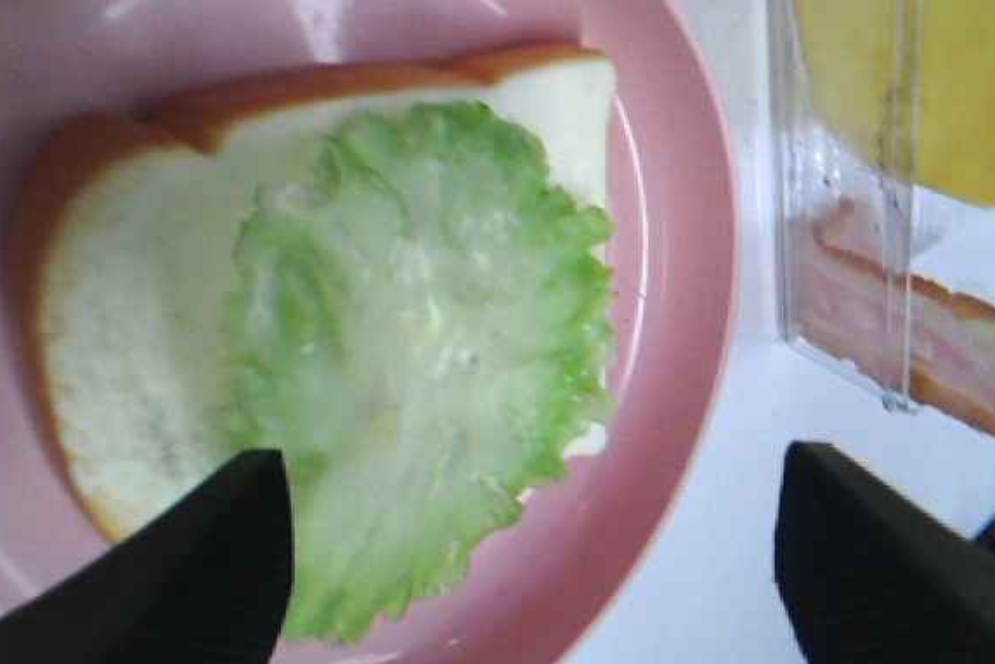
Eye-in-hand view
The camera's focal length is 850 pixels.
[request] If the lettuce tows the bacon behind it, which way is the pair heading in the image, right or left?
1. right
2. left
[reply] 2
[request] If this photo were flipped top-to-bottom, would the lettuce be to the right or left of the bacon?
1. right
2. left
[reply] 2
